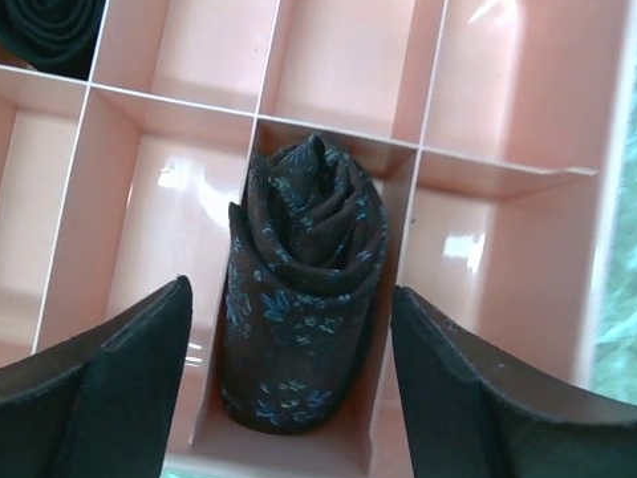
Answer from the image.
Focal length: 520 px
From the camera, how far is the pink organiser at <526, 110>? Roughly 23.9 centimetres
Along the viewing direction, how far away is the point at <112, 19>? Roughly 19.0 centimetres
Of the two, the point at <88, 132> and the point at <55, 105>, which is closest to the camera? The point at <88, 132>
